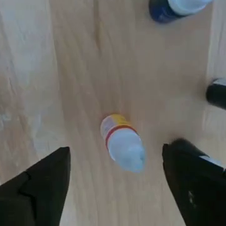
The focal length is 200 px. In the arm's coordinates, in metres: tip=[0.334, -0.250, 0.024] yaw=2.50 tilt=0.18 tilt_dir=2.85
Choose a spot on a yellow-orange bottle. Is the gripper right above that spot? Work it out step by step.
Yellow-orange bottle: at (121, 143)
Where the gripper would land: (115, 150)
Error right in the picture ≈ 0.000 m
Error up in the picture ≈ 0.009 m
Picture right, in the arm's axes = (cos(yaw), sin(yaw)) = (cos(2.50), sin(2.50)) = (-0.801, 0.598)
Picture up, in the arm's axes = (-sin(yaw), cos(yaw)) = (-0.598, -0.801)
Move = error right × picture right + error up × picture up = 0.000 × (-0.801, 0.598) + 0.009 × (-0.598, -0.801) = (-0.005, -0.007) m
New position = tip + move = (0.334, -0.250) + (-0.005, -0.007) = (0.329, -0.257) m
Distance to move = √((-0.005)² + (-0.007)²) = 0.009 m
Lined up (within 0.02 m)? 0.009 < 0.02, so yes
